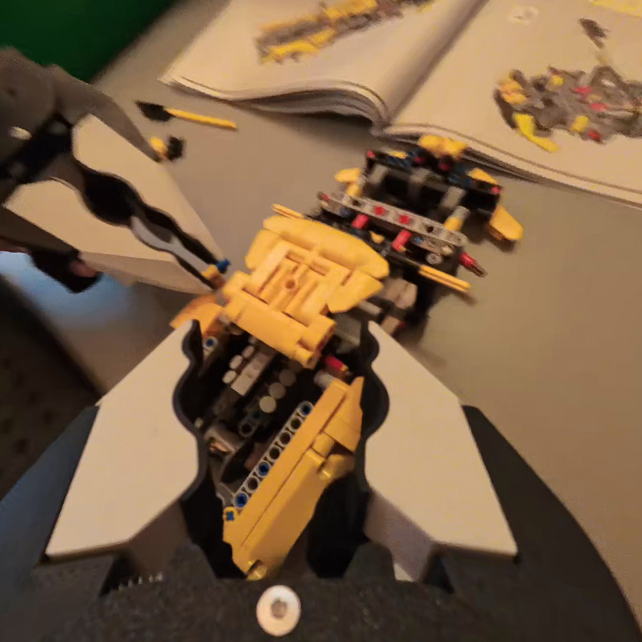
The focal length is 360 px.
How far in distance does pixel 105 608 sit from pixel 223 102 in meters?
0.40

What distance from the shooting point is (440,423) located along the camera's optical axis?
8.6cm

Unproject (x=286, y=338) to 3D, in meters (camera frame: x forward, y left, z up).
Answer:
(0.145, 0.014, -0.008)

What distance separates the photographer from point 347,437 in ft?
0.47

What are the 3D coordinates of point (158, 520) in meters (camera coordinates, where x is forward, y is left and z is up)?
(0.059, 0.029, -0.036)

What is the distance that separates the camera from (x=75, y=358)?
254mm

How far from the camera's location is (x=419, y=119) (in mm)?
274

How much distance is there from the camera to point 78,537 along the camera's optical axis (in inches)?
2.15

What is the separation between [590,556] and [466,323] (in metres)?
0.16

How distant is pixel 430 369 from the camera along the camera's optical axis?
204 mm

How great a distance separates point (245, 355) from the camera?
0.17 metres

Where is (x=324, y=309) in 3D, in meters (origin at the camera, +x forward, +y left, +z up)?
(0.150, -0.001, 0.003)

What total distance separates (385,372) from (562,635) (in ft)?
0.21

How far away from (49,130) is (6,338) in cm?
16.1

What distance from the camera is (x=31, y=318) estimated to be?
272mm

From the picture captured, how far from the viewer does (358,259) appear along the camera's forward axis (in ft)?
0.49

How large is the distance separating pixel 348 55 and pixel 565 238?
0.21 metres

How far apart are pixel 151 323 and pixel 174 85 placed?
275mm

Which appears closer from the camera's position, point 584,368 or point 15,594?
point 15,594
